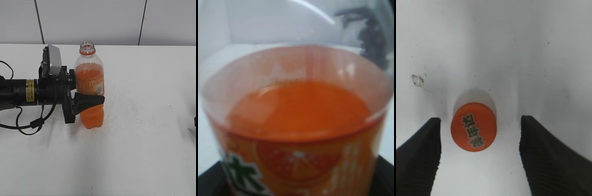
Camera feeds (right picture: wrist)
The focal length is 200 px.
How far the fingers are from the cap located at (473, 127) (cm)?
0.9
